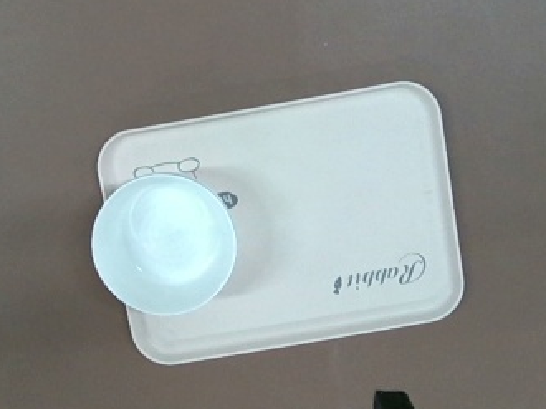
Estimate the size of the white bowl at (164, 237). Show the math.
Physical span ≈ 11.9 cm
Opposite edges: (91, 244), (235, 244)
Apparent span = 235 - 91 = 144 px
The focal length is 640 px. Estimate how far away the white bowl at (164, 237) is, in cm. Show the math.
Distance = focal length * physical span / apparent span = 640 * 11.9 / 144 = 52.9 cm
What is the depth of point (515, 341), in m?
0.59
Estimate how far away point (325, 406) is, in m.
0.60
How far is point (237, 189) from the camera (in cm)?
57.6
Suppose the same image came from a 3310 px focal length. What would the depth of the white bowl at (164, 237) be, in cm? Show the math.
Distance = focal length * physical span / apparent span = 3310 * 11.9 / 144 = 273.5 cm
